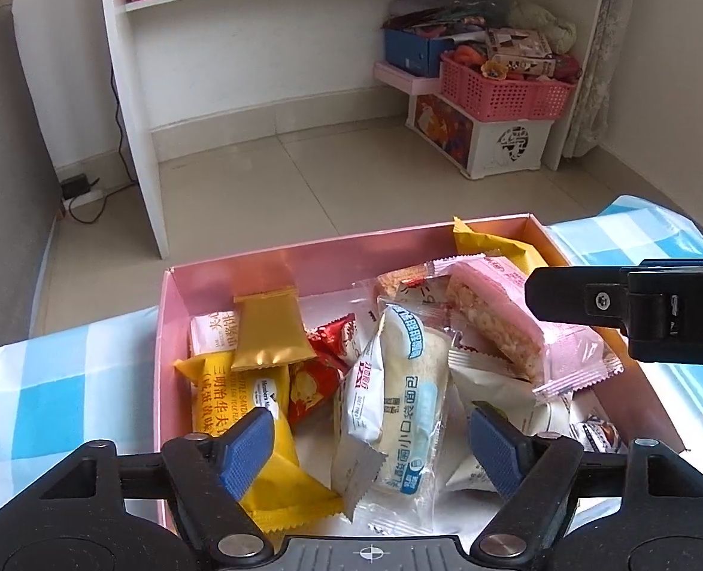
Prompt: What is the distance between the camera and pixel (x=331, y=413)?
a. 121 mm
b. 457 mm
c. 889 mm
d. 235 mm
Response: d.

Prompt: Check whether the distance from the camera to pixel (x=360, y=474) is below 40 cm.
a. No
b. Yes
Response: b.

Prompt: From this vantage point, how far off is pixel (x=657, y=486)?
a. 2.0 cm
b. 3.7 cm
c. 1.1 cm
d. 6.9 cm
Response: d.

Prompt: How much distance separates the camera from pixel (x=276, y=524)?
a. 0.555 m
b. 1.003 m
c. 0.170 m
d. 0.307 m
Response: c.

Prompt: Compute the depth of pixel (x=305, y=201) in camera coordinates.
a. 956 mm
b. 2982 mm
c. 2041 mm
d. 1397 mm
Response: a.

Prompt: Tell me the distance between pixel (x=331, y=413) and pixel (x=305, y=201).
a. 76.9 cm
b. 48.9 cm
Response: a.

